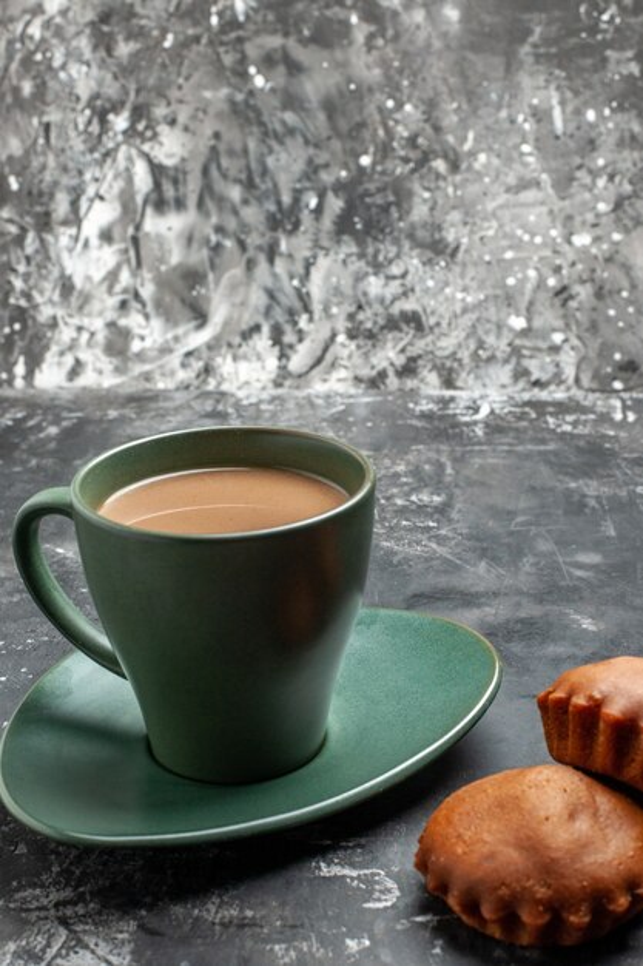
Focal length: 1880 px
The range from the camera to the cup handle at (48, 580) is 56.4 centimetres.
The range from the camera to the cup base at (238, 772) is 53.4 centimetres.
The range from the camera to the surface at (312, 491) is 55.2 centimetres.
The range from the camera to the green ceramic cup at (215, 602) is 50.6 centimetres.
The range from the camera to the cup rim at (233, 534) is 49.8 centimetres.
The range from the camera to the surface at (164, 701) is 53.0 centimetres.
